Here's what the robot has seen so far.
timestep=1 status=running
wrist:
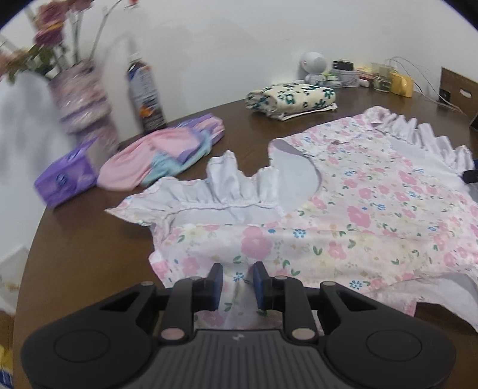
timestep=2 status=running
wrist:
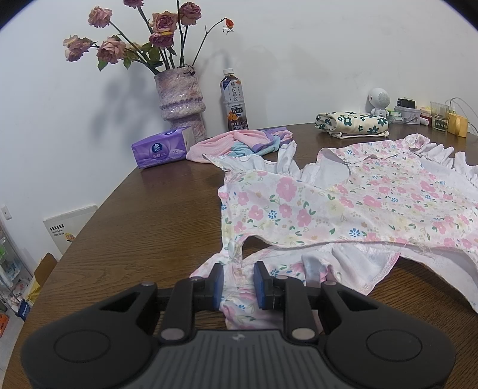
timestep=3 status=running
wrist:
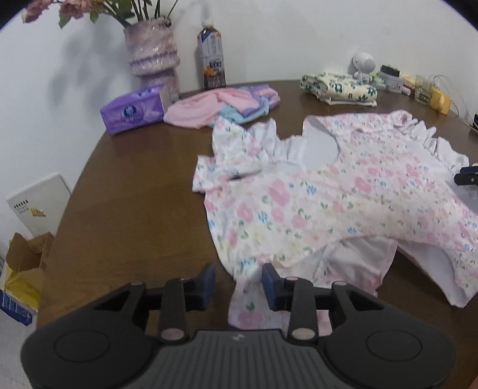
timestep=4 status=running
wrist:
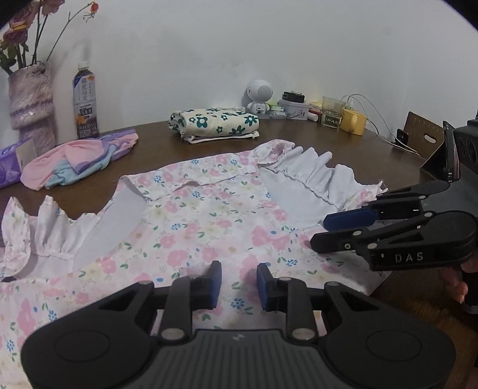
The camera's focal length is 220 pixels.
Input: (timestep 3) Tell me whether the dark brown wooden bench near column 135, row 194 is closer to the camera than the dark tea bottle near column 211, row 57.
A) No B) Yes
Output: B) Yes
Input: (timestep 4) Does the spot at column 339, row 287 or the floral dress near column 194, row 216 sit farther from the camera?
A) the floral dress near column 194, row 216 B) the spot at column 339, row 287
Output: A) the floral dress near column 194, row 216
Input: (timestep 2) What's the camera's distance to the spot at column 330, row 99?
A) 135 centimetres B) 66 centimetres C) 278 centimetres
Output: B) 66 centimetres
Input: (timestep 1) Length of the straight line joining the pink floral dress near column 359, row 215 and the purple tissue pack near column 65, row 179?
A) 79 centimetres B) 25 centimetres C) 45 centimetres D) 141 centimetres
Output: C) 45 centimetres
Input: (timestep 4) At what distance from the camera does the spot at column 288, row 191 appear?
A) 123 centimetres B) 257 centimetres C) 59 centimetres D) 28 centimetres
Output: D) 28 centimetres
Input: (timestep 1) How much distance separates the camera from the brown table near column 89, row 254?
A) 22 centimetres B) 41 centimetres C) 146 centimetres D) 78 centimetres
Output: A) 22 centimetres
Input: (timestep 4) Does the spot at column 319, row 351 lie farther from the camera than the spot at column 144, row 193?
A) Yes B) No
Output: B) No
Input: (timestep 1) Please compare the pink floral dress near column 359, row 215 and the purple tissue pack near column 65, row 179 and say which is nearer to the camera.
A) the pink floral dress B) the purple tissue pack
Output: A) the pink floral dress
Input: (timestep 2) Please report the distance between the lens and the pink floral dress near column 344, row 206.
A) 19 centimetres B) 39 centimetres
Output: A) 19 centimetres
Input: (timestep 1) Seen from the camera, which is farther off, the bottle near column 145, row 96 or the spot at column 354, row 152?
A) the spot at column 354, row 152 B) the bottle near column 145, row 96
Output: B) the bottle near column 145, row 96
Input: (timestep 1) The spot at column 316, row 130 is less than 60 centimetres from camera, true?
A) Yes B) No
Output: A) Yes
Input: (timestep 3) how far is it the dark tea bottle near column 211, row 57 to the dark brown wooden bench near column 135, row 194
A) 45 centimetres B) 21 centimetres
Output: A) 45 centimetres
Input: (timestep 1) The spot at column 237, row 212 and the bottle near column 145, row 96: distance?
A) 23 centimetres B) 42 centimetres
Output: B) 42 centimetres
